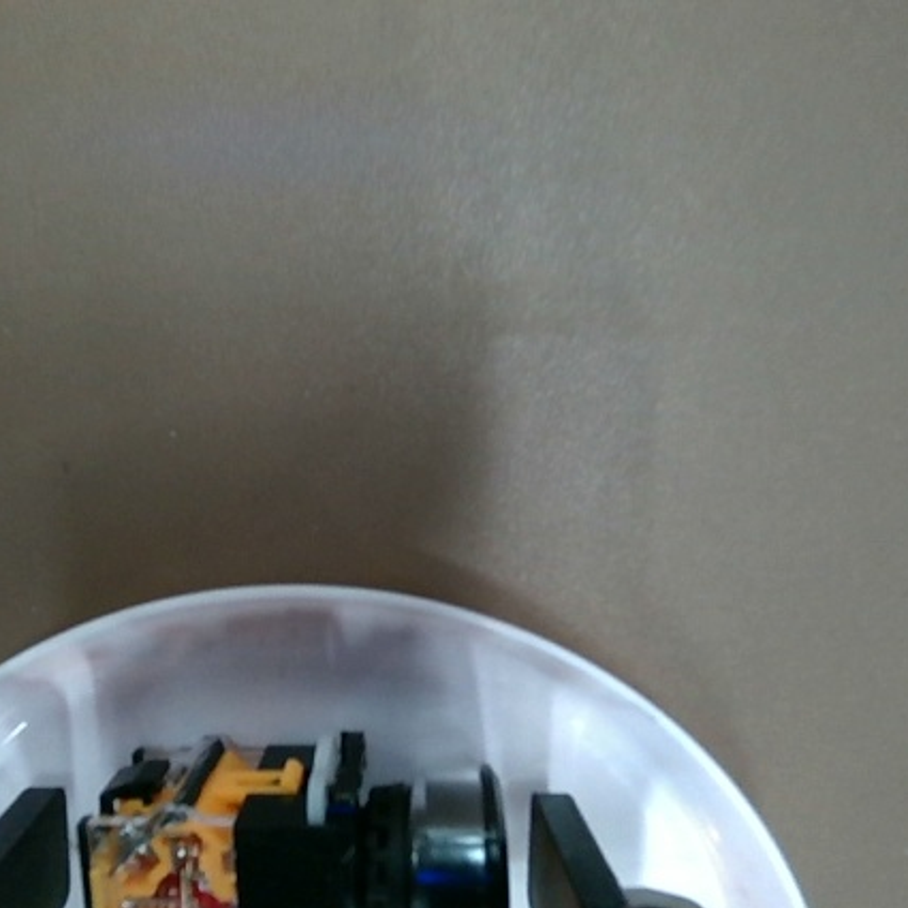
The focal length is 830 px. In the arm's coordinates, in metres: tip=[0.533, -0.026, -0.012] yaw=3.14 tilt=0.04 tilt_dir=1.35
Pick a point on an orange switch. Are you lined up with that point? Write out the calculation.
Orange switch: pixel (283, 872)
Where the gripper would land: (307, 817)
Gap right in the image ≈ -0.001 m
Gap up in the image ≈ 0.012 m (as if seen from straight overhead; perspective puts the point's pixel below the landing spot)
Image right, in the arm's axes = (cos(yaw), sin(yaw)) = (cos(3.14), sin(3.14)) = (-1.000, 0.002)
Image up, in the arm's axes = (-sin(yaw), cos(yaw)) = (-0.002, -1.000)
Move = gap right * image right + gap up * image up = -0.001 * (-1.000, 0.002) + 0.012 * (-0.002, -1.000) = (0.001, -0.012) m
New position = tip + move = (0.533, -0.026) + (0.001, -0.012) = (0.534, -0.038) m
Length of the move = sqrt(0.001^2 + (-0.012)^2) = 0.012 m
Lined up (within 0.02 m)? 0.012 < 0.02, so yes
